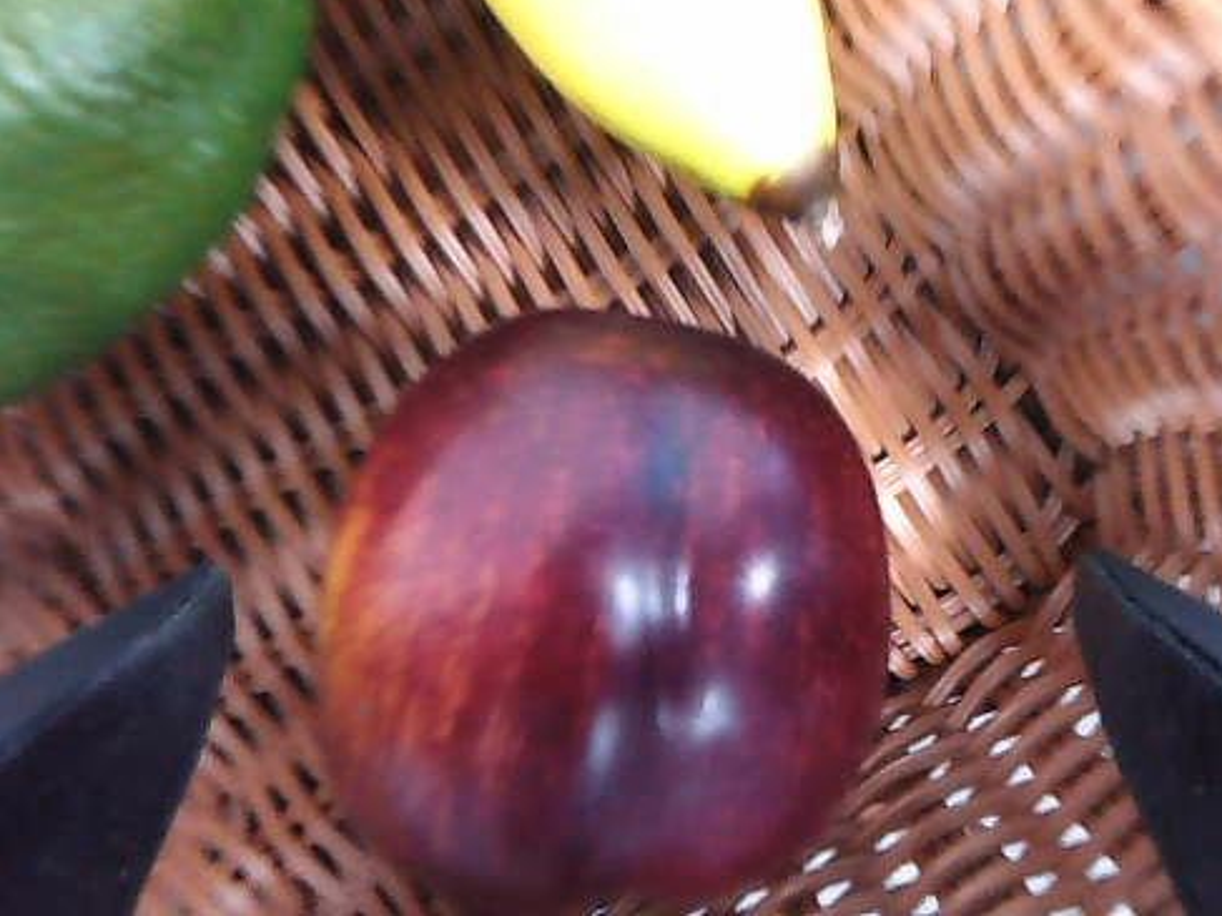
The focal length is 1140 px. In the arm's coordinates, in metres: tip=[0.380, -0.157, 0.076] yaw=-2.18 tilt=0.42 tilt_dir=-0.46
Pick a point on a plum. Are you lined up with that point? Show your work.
Plum: pixel (603, 603)
Where the gripper would land: (668, 588)
Gap right in the picture: about -0.006 m
Gap up in the picture: about 0.001 m
Picture right, in the arm's axes = (cos(yaw), sin(yaw)) = (cos(-2.18), sin(-2.18)) = (-0.572, -0.820)
Picture up, in the arm's axes = (-sin(yaw), cos(yaw)) = (0.820, -0.572)
Move = gap right * picture right + gap up * picture up = -0.006 * (-0.572, -0.820) + 0.001 * (0.820, -0.572) = (0.004, 0.004) m
Goal = tip + move = (0.380, -0.157) + (0.004, 0.004) = (0.384, -0.153) m
Length of the move = sqrt(0.004^2 + 0.004^2) = 0.006 m
Lined up (within 0.02 m)? 0.006 < 0.02, so yes
